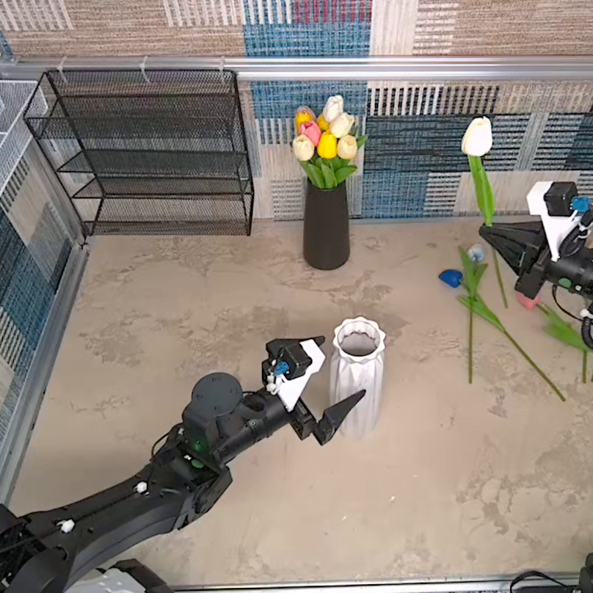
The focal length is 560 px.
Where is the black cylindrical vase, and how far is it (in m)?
(326, 213), 1.080 m
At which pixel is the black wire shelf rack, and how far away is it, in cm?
(188, 170), 117.2 cm
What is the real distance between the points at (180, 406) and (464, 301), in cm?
64.8
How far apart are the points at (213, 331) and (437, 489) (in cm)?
48.6
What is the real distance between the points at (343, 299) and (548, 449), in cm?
45.1
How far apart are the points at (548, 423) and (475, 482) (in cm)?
17.6
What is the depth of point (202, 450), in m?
0.65
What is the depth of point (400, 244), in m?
1.19
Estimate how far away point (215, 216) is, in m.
1.26
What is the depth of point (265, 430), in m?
0.69
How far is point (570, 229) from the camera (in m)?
0.65
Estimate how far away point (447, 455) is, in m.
0.91
